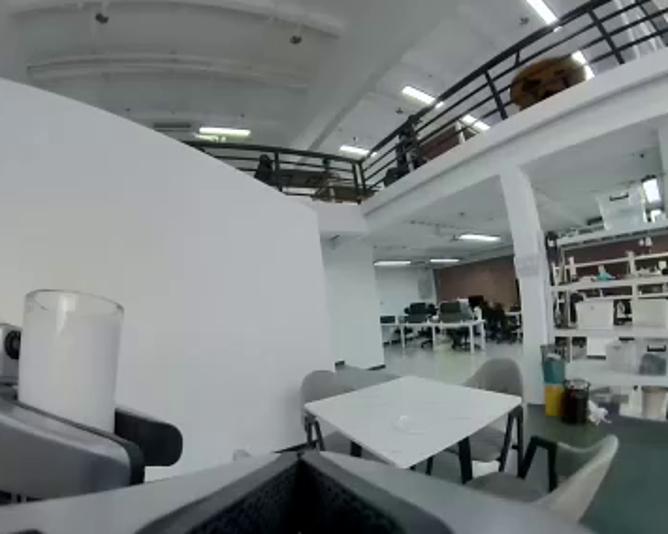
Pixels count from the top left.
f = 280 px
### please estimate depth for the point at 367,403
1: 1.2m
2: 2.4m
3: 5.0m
1: 1.2m

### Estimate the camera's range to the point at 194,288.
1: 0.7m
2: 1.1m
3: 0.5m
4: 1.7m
4: 1.7m

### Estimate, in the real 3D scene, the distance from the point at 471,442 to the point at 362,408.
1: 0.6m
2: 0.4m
1: 0.6m

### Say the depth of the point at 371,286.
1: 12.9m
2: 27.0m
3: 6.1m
3: 6.1m

